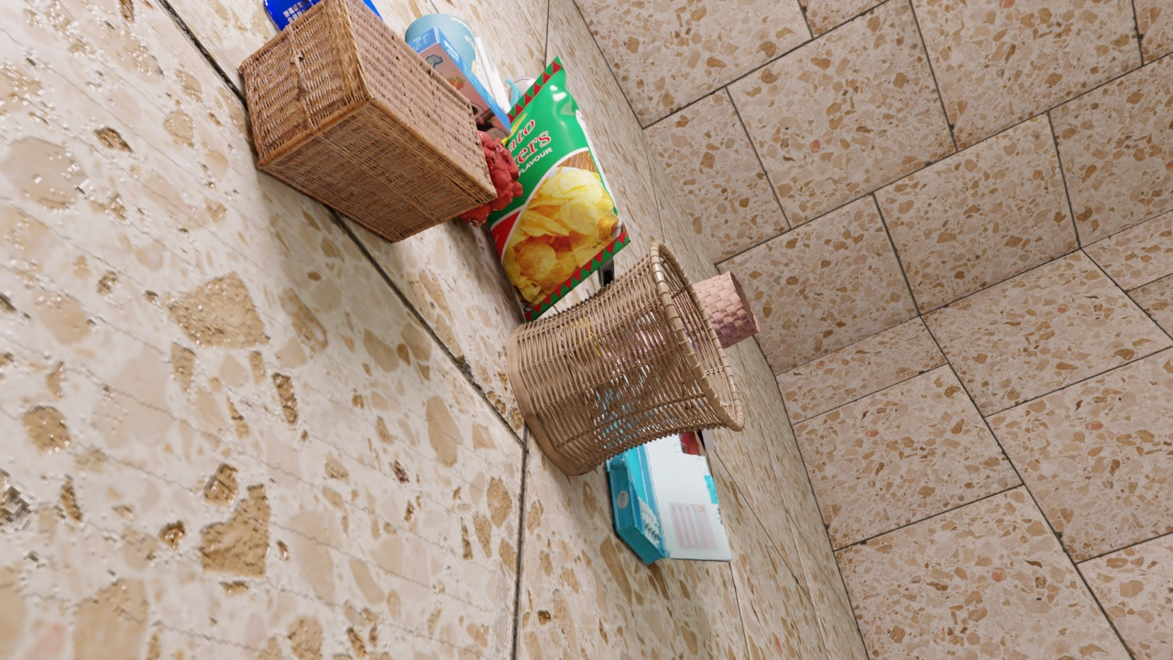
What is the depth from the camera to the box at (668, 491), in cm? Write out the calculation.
Edges: (661, 437), (689, 560)
Actual size across the line of sight ≈ 16.6 cm
Size in pixels = sqrt((689 - 661)^2 + (560 - 437)^2) = 126 px
Focal length ≈ 840 px
Distance from the camera = focal length * actual size / size in pixels = 840 * 16.6 / 126 = 110.7 cm
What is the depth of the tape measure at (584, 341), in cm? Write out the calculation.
Edges: (580, 320), (588, 364)
Actual size across the line of sight ≈ 6.2 cm
Size in pixels = sqrt((588 - 580)^2 + (364 - 320)^2) = 45 px
Distance from the camera = focal length * actual size / size in pixels = 840 * 6.2 / 45 = 115.7 cm
